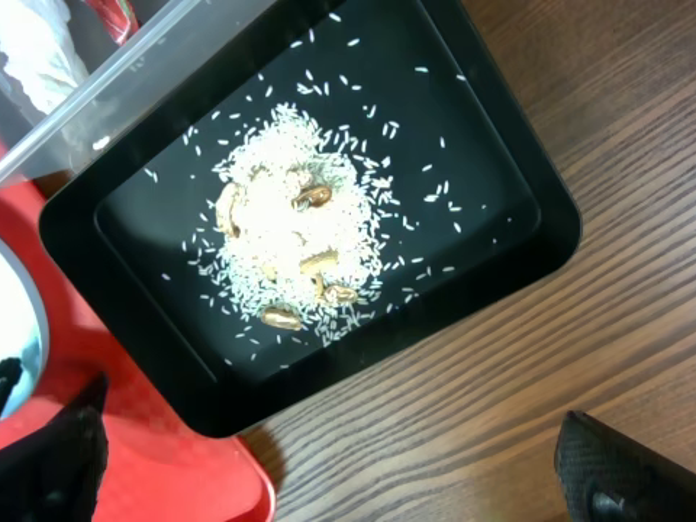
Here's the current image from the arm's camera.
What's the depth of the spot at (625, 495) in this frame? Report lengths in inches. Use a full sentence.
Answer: In camera coordinates, the spot at (625, 495) has a depth of 3.0 inches.
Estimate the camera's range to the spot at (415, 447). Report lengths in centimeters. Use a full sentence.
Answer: From where the picture was taken, the spot at (415, 447) is about 33.7 centimeters away.
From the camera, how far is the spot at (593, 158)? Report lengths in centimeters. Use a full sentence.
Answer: From where the picture was taken, the spot at (593, 158) is about 26.3 centimeters away.
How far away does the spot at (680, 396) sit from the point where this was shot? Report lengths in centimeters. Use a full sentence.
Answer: In camera coordinates, the spot at (680, 396) has a depth of 30.0 centimeters.
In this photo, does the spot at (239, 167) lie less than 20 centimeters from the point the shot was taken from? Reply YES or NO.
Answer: NO
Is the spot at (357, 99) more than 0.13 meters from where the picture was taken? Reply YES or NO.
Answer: YES
